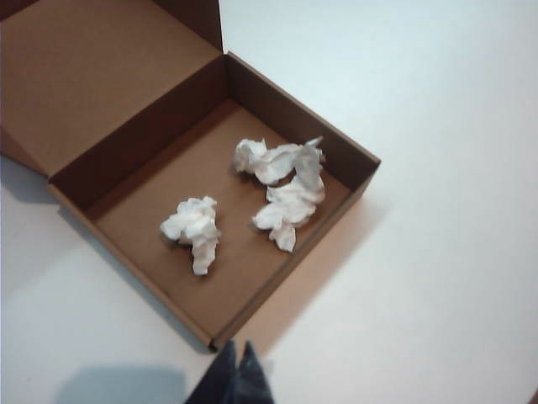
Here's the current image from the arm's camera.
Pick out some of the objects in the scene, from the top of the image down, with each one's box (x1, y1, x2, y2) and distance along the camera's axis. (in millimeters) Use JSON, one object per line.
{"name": "brown cardboard box", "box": [2, 0, 380, 348], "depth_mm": 333}
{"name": "crumpled white tissue", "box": [234, 137, 325, 252], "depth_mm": 346}
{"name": "crumpled white tissue", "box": [161, 196, 221, 275], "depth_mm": 323}

